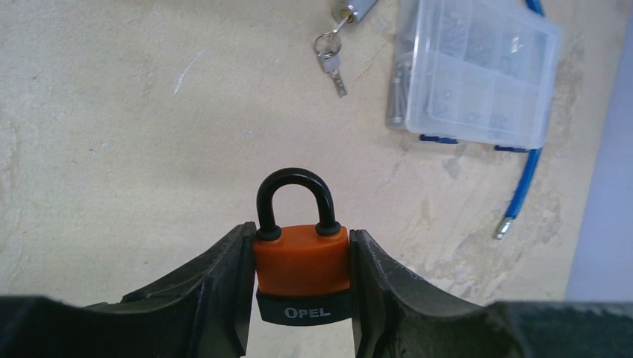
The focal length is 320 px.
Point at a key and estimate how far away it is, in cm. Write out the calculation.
Pixel: (328, 45)
Edges: (323, 34), (343, 95)
Span in pixels = sqrt((343 - 323)^2 + (95 - 34)^2) = 64 px
Real span ≈ 5.1 cm
Distance from the camera = focal length * real span / span in pixels = 320 * 5.1 / 64 = 25.5 cm
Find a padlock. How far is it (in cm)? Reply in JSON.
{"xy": [301, 253], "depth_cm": 13.2}
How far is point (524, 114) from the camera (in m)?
0.340
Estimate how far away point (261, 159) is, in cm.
24.8
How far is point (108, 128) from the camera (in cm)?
19.6
